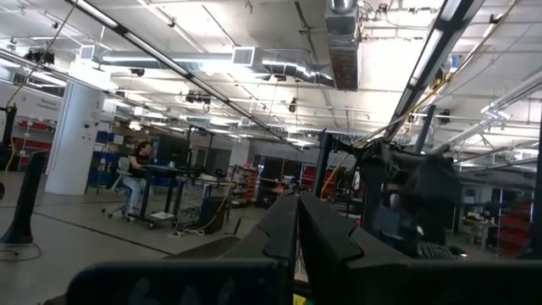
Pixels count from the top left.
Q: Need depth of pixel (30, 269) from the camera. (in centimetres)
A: 219.9 centimetres
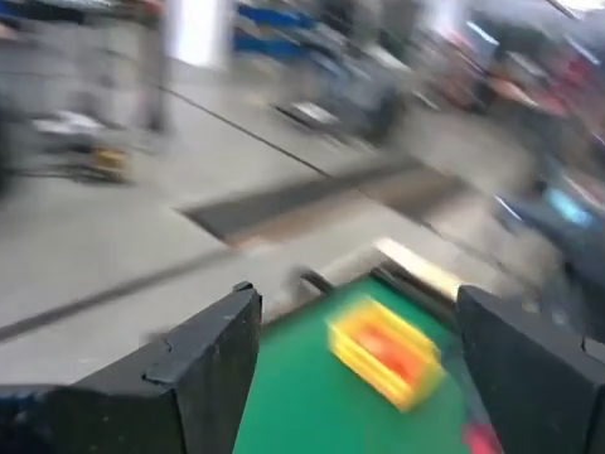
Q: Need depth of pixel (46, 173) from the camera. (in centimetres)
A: 278.7 centimetres
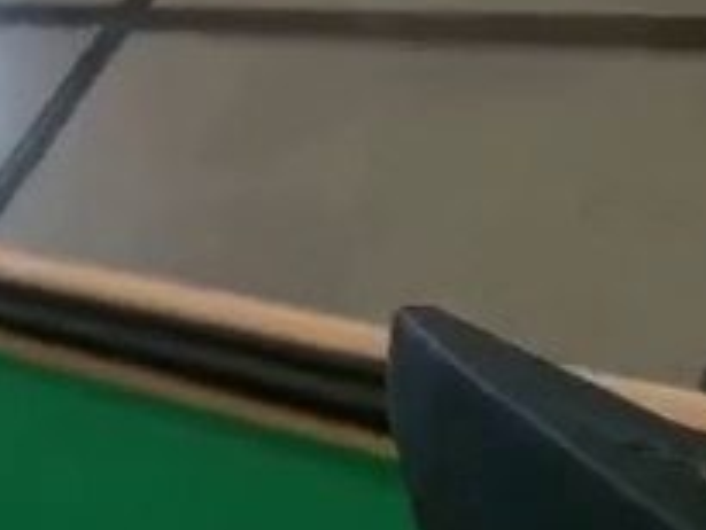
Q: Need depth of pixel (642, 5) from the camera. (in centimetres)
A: 184.7 centimetres
